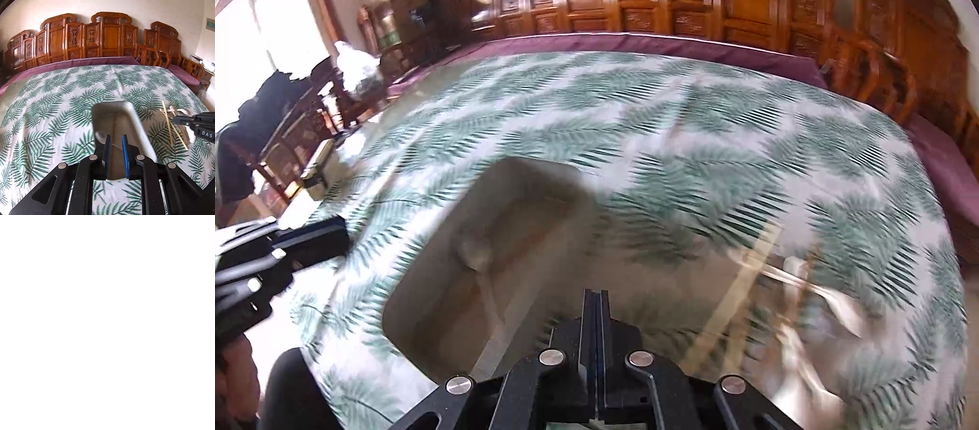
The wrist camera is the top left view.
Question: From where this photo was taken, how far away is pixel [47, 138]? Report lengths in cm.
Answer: 26 cm

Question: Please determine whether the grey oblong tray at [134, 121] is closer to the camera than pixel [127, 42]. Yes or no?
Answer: Yes

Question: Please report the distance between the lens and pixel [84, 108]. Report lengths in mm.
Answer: 359 mm

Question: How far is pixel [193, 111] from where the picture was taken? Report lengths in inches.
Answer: 14 in

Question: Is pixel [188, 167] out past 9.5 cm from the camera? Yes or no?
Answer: Yes

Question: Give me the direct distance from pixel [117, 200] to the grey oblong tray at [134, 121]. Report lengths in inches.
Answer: 9 in

